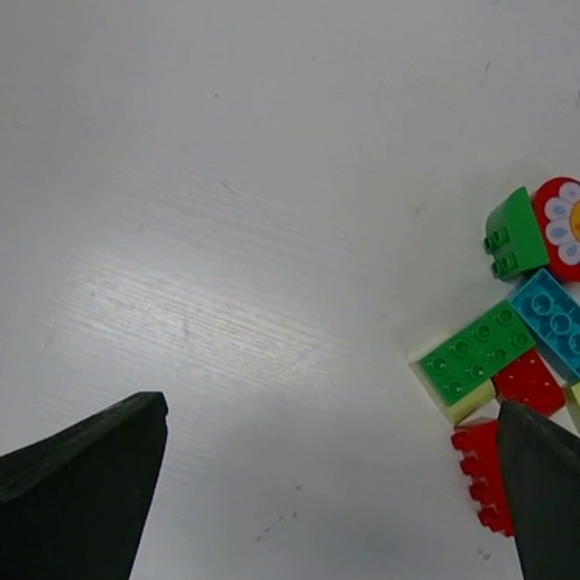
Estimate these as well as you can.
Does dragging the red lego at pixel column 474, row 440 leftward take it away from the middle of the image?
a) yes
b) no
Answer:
b
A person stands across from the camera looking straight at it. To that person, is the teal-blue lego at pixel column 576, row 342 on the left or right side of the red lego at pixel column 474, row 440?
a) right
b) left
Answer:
b
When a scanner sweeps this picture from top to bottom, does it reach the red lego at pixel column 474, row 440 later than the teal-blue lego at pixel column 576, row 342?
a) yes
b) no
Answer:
a
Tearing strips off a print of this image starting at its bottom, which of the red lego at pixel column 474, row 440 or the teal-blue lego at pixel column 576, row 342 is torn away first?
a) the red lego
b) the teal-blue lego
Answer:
a
